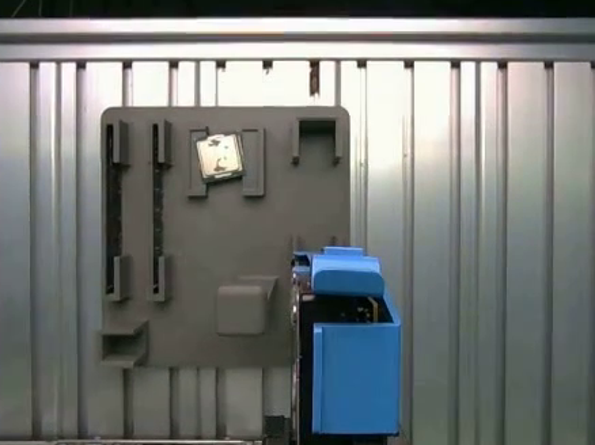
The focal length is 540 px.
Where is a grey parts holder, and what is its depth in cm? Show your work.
Location: (199, 250)
Opposite edges: (225, 107), (225, 366)
Size in the image = 366 − 107 = 259 px
Actual size ≈ 21.6 cm
Distance from the camera = focal length × actual size / size in the image = 540 × 21.6 / 259 = 45.0 cm
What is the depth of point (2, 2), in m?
1.284
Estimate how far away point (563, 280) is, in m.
0.455
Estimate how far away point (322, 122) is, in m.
0.436
